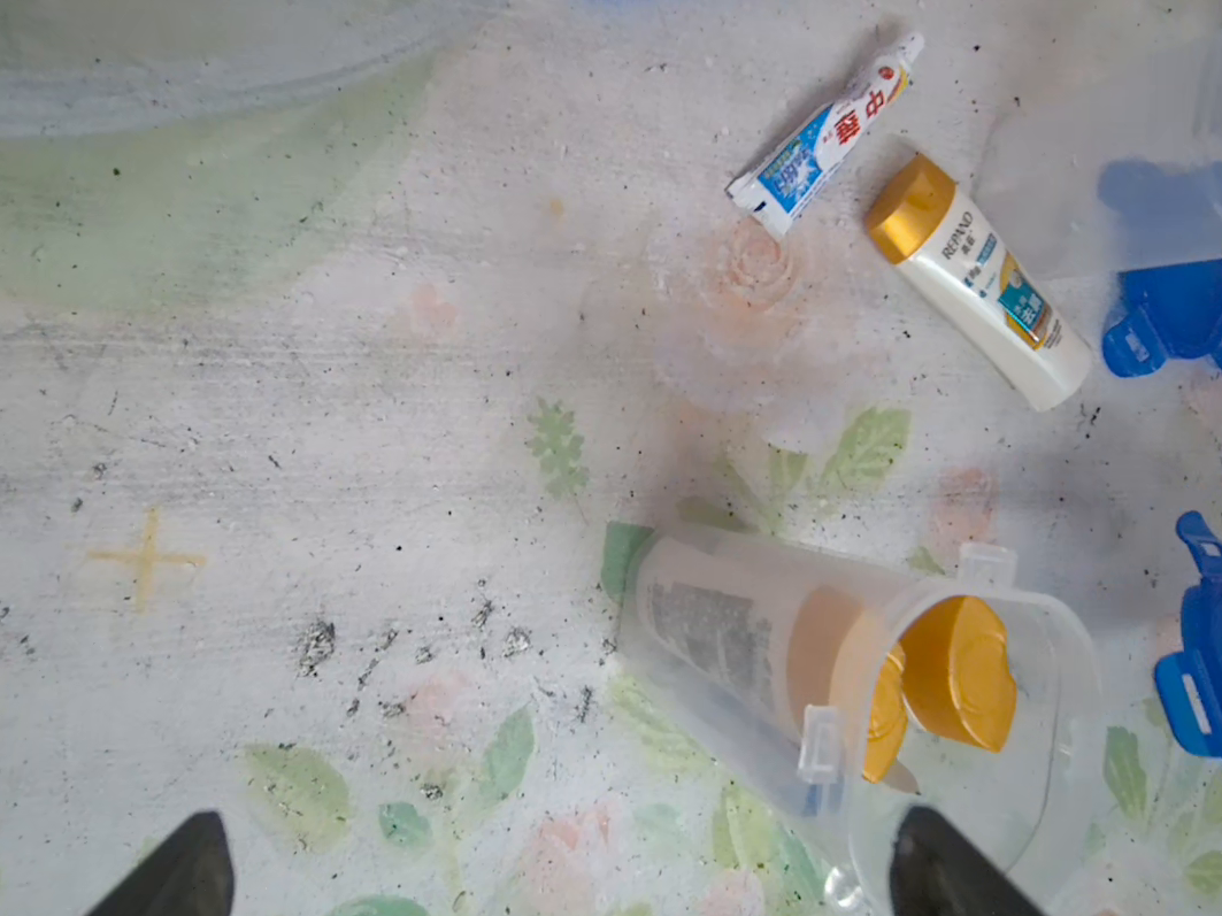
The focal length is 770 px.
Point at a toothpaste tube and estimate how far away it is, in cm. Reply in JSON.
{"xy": [791, 172], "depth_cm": 31.2}
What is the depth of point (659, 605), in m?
0.27
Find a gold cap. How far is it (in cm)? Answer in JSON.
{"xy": [913, 201], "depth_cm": 31.8}
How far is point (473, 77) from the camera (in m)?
0.28
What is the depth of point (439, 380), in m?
0.28
